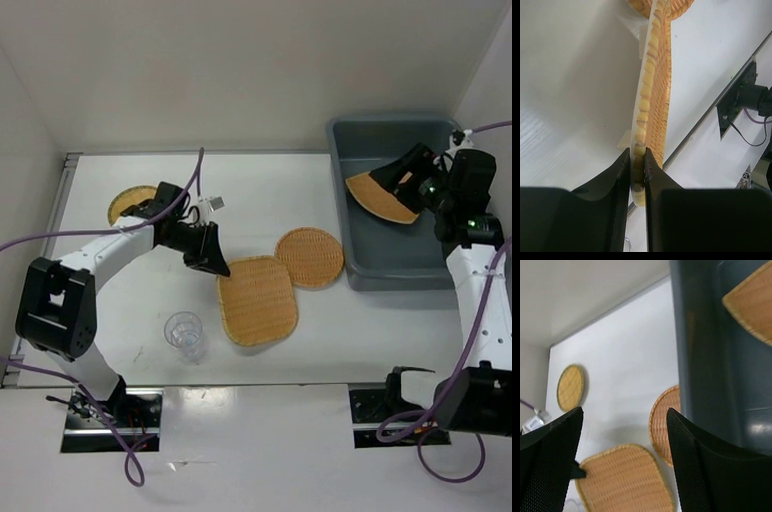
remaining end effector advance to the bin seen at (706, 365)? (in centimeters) 16.0 centimetres.
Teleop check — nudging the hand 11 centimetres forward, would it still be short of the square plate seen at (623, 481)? No.
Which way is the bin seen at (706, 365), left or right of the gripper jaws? Right.
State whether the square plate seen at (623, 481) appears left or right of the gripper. Left.
